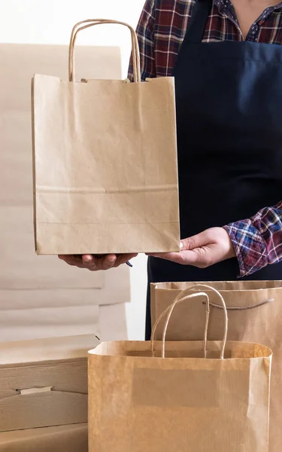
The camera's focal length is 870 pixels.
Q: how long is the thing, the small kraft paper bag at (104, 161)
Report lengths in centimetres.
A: approx. 31.5 centimetres
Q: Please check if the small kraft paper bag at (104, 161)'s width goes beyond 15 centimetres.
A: yes
